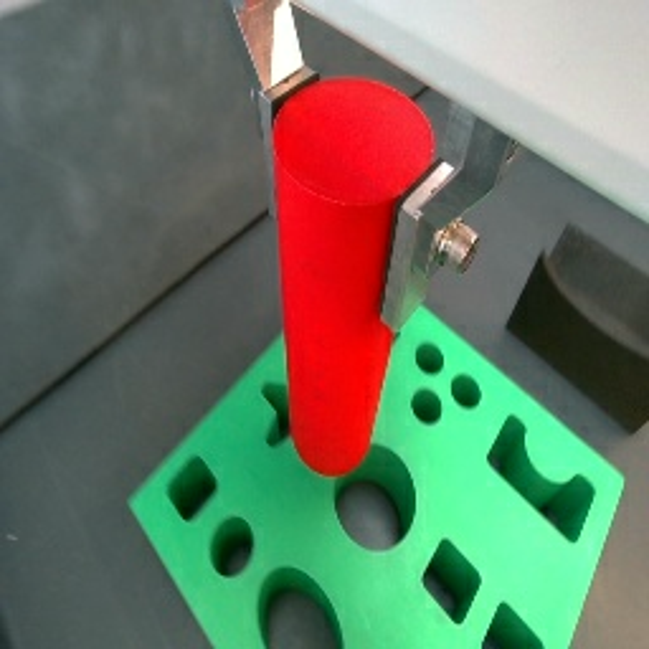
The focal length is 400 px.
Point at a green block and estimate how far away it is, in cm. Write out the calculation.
Location: (505, 518)
Edge pixels: (150, 479), (619, 479)
Size in pixels = 619 - 150 = 469 px
Real size: about 30.5 cm
Distance = focal length * real size / size in pixels = 400 * 30.5 / 469 = 26.0 cm
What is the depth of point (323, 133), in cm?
12.0
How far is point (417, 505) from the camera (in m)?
0.248
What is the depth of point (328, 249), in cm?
11.8
